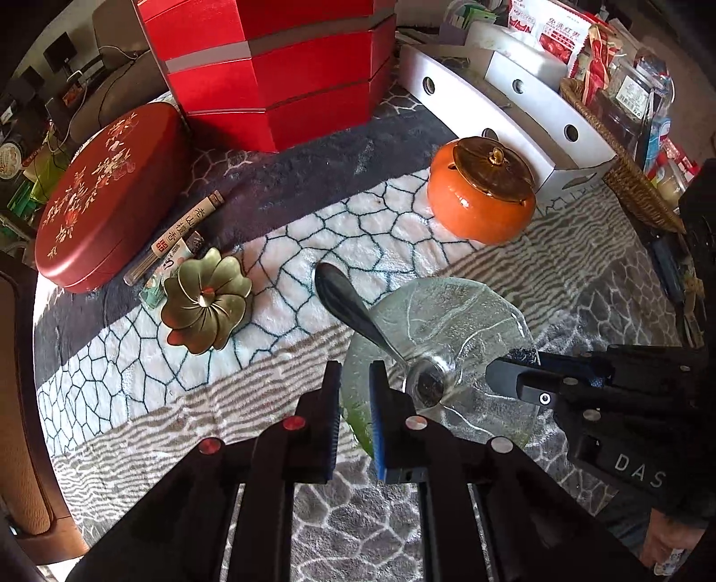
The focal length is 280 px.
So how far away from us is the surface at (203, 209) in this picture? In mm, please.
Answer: Its depth is about 210 millimeters.
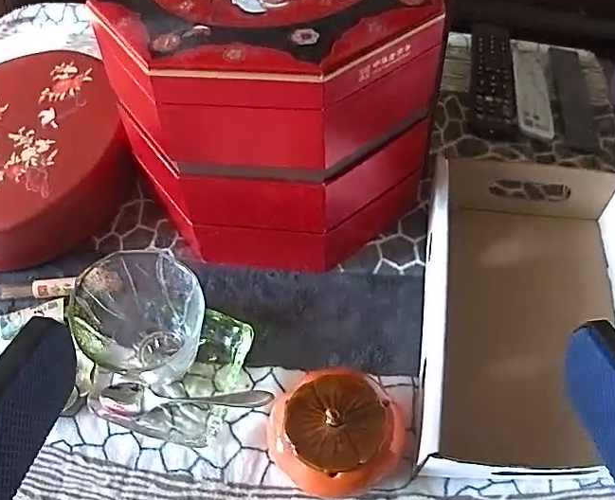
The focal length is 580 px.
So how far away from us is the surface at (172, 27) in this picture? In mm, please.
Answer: Its depth is about 346 millimeters.
